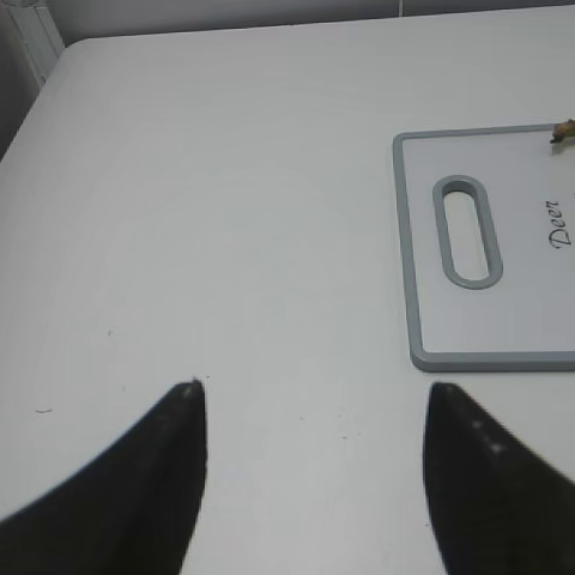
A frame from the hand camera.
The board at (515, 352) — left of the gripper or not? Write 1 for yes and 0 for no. 0
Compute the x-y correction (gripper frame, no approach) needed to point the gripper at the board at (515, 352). right by 130 mm, down by 107 mm
